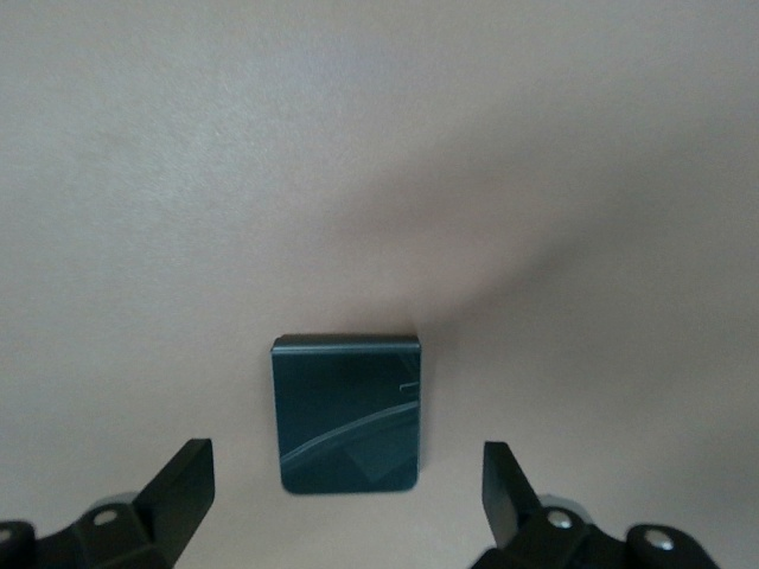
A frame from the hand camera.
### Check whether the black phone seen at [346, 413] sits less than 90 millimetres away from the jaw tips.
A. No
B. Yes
B

